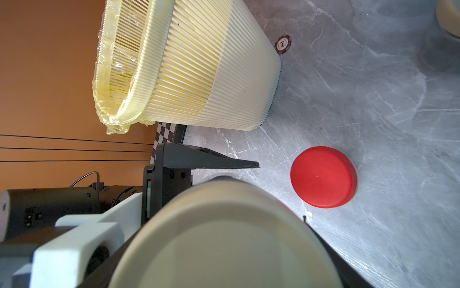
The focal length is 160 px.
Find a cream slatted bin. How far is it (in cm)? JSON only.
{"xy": [186, 69], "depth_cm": 19.2}
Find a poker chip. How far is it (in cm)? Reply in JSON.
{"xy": [282, 45], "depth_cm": 38.0}
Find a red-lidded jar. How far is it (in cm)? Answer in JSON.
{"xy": [323, 177], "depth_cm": 18.9}
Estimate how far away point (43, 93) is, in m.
0.500
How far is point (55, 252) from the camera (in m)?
0.069
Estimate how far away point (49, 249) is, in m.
0.069
